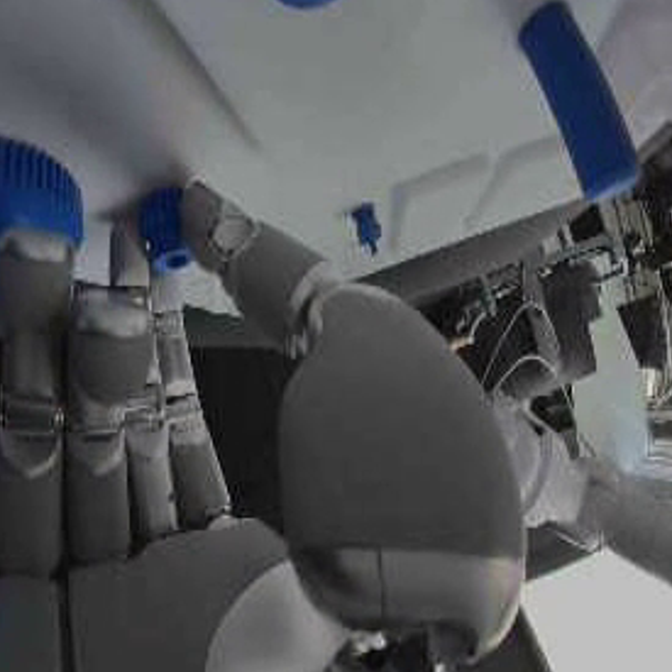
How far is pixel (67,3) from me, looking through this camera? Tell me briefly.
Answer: 3.4 centimeters from the camera.
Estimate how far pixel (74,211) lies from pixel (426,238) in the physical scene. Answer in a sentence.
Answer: It comes to 24.9 centimeters.
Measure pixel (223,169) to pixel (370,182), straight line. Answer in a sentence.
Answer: It comes to 7.6 centimeters.
